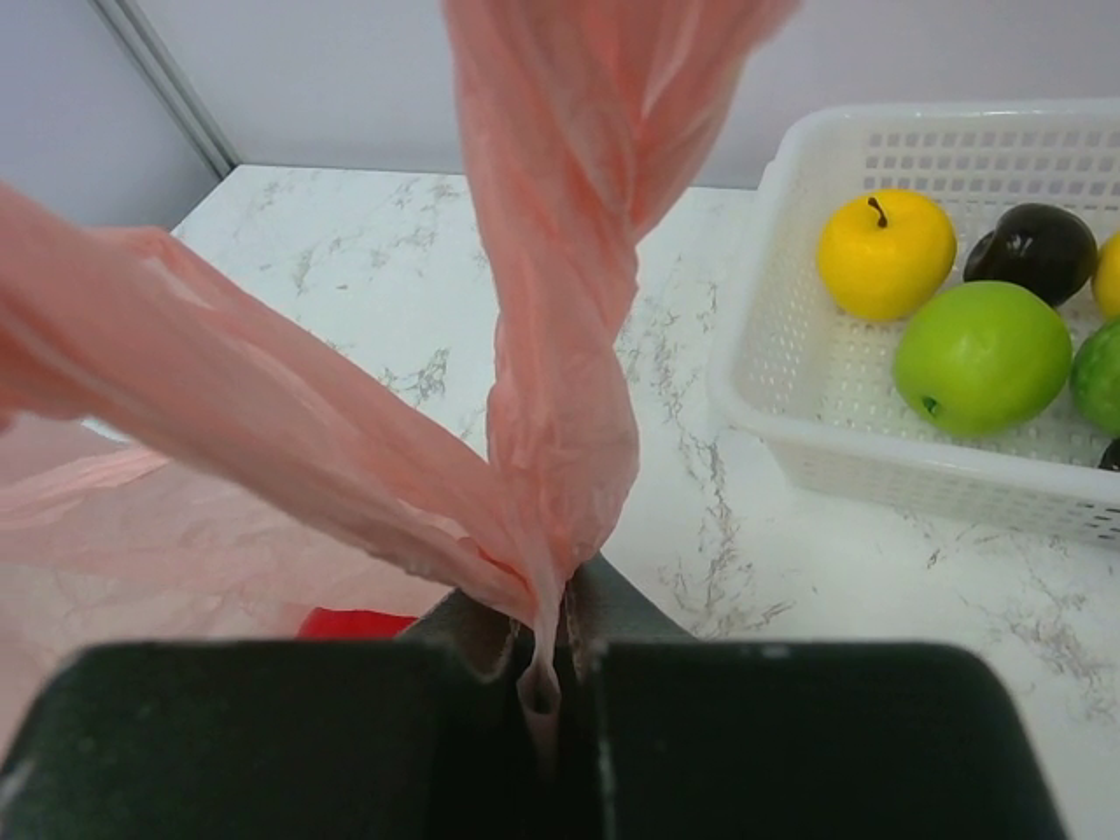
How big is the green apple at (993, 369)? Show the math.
Actual size ≈ 7.7 cm
Edges: (927, 303), (1037, 413)
Size in pixels = √((1037 − 927)² + (413 − 303)²) = 156 px
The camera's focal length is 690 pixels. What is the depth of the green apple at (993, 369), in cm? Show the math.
Depth = focal length × actual size / size in pixels = 690 × 7.7 / 156 = 34.1 cm
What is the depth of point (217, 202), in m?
0.781
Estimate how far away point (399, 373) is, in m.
0.537
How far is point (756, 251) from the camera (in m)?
0.377
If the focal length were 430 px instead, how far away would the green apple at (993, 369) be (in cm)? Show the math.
Depth = focal length × actual size / size in pixels = 430 × 7.7 / 156 = 21.2 cm
